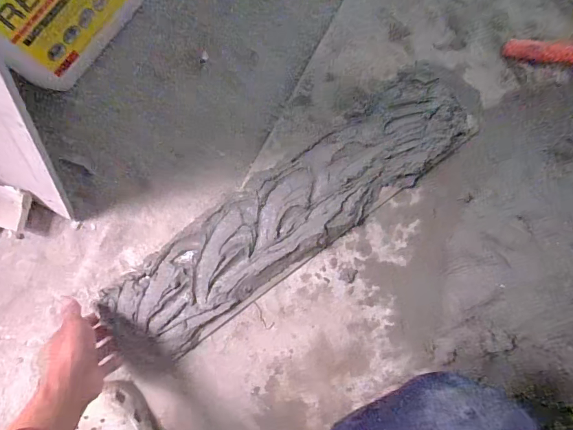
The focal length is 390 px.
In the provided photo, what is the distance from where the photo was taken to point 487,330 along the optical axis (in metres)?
0.523

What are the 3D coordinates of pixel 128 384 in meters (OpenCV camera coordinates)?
(-0.220, 0.235, 0.539)

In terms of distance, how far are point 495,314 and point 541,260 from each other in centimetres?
9.1

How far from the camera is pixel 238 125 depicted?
0.573 m

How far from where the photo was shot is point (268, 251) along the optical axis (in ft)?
1.744

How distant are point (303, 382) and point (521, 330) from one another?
30.5 centimetres

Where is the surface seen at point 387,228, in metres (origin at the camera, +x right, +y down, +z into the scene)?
(0.147, 0.019, 0.564)

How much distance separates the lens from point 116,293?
53.2 centimetres

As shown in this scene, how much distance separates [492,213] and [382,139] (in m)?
0.184

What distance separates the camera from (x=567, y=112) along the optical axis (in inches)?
21.77

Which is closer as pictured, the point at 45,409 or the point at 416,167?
the point at 45,409

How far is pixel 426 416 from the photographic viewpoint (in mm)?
214

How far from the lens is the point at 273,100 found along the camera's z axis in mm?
571

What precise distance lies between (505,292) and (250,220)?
1.166 feet

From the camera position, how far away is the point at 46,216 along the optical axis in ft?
1.835

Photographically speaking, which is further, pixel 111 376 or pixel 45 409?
pixel 111 376

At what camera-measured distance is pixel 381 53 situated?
1.854ft

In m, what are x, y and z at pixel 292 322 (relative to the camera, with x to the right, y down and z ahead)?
(0.008, 0.154, 0.556)

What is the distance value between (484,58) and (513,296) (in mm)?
345

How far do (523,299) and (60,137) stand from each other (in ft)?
2.198
